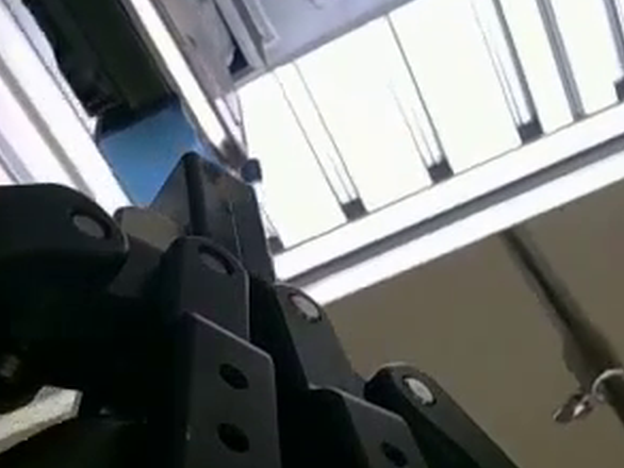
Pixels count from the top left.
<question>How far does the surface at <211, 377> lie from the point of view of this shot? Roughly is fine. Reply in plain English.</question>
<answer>About 9 centimetres from the camera.</answer>
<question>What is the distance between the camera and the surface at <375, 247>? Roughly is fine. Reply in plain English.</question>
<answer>It's 38 centimetres away.</answer>
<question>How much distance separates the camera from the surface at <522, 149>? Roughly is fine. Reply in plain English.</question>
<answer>Looks like 37 centimetres.</answer>
